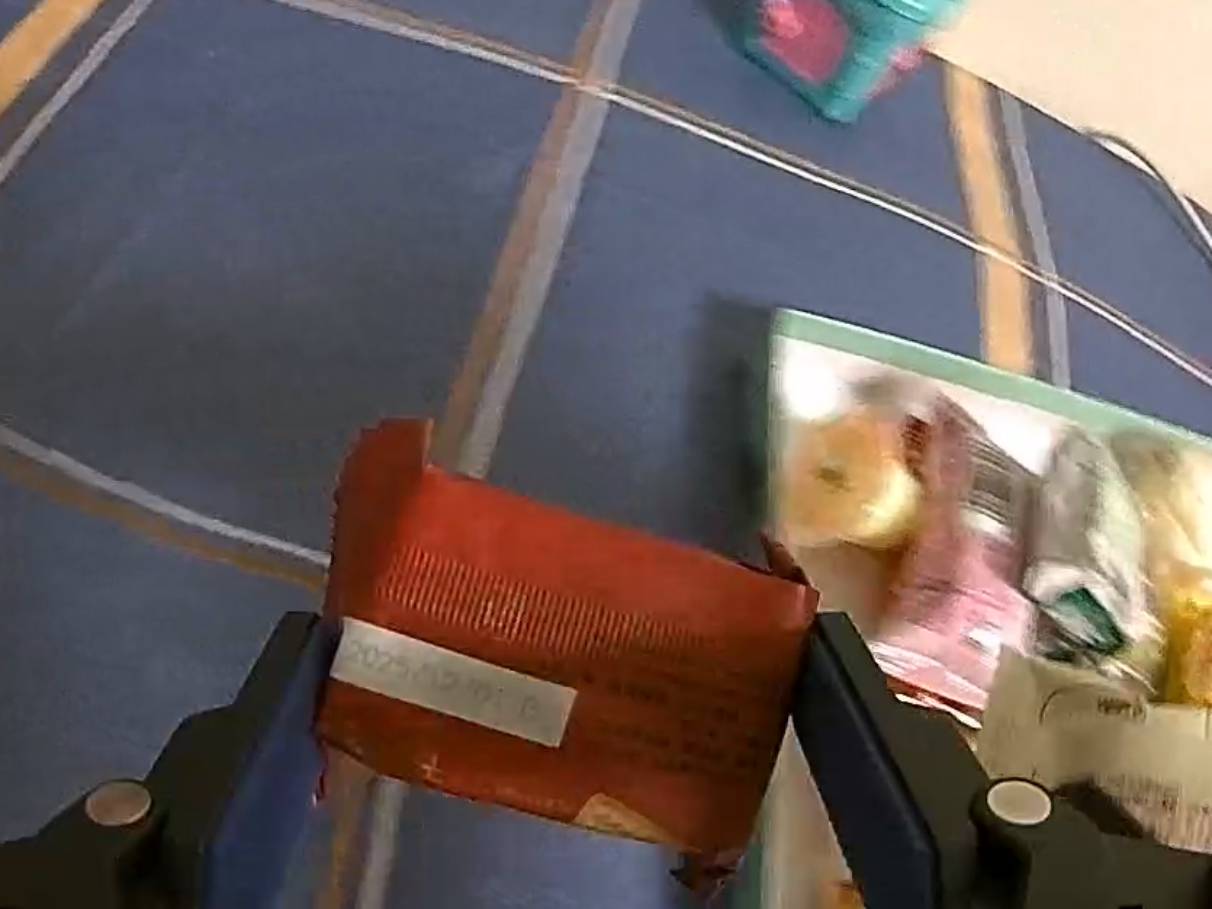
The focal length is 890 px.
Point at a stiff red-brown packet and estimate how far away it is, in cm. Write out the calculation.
Pixel: (558, 664)
Endpoints: (329, 578), (789, 701)
Size in the image = √((789 − 329)² + (701 − 578)²) = 476 px
Physical size ≈ 6.1 cm
Depth = focal length × physical size ÷ size in the image = 890 × 6.1 ÷ 476 = 11.4 cm
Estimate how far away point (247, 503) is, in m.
0.246
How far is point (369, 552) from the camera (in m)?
0.108
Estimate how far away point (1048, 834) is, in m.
0.064
